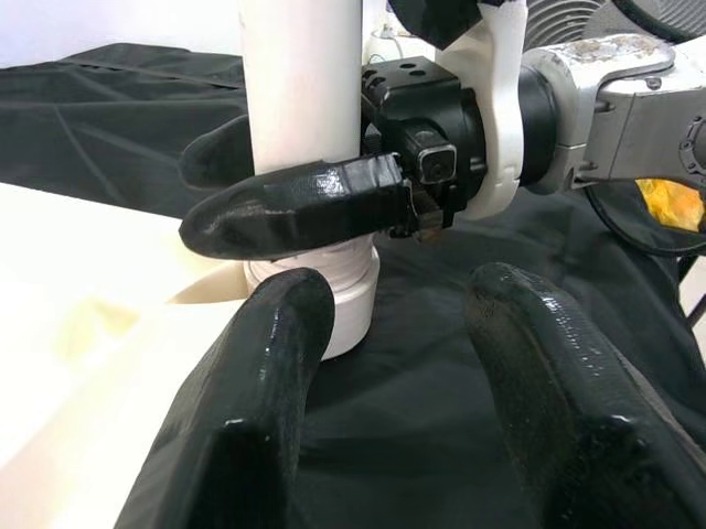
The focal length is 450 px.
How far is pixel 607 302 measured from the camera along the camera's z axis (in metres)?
0.245

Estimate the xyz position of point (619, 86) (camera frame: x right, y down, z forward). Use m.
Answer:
(0.097, -0.066, 0.164)

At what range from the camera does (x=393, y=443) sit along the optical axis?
0.555 ft

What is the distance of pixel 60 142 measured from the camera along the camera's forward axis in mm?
350

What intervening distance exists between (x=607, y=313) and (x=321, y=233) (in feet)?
0.588

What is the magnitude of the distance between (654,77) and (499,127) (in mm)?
72

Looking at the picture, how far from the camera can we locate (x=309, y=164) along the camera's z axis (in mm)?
142

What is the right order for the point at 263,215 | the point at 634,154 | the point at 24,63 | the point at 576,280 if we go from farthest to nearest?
the point at 24,63, the point at 576,280, the point at 634,154, the point at 263,215

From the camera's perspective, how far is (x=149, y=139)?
14.35 inches

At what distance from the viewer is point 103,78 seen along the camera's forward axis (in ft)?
1.527

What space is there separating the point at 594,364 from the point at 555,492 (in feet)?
0.062

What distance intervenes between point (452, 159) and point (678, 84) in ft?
0.328

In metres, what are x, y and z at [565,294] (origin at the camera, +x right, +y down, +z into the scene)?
(0.035, 0.005, 0.075)

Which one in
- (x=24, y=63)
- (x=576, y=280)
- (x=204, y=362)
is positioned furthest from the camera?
(x=24, y=63)

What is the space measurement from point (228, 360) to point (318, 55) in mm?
104

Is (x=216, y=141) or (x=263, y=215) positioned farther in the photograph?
(x=216, y=141)

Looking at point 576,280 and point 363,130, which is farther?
point 576,280

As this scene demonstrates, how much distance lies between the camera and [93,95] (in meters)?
0.434

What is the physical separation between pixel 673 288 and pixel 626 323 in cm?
5.0

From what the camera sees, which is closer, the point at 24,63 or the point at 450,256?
the point at 450,256

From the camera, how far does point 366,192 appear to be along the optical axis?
0.456 feet

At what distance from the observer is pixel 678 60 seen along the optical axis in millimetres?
172

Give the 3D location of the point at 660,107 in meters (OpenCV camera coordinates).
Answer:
(0.115, -0.060, 0.168)
